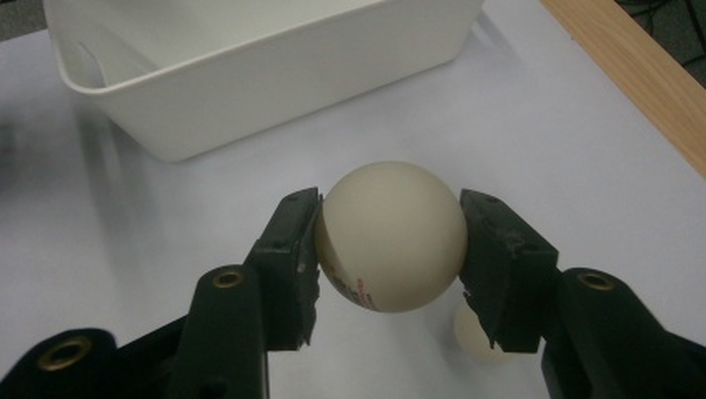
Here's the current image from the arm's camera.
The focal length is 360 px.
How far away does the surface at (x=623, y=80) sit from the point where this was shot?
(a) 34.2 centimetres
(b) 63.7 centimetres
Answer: (a) 34.2 centimetres
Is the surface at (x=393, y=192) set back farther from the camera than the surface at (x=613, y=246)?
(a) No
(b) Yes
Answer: (a) No
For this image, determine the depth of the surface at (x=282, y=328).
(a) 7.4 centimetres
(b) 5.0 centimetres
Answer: (a) 7.4 centimetres
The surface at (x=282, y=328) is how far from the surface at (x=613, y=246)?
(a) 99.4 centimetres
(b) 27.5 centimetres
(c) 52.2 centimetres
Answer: (b) 27.5 centimetres
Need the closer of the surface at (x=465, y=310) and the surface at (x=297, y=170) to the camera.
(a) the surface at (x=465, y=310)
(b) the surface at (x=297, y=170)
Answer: (a) the surface at (x=465, y=310)
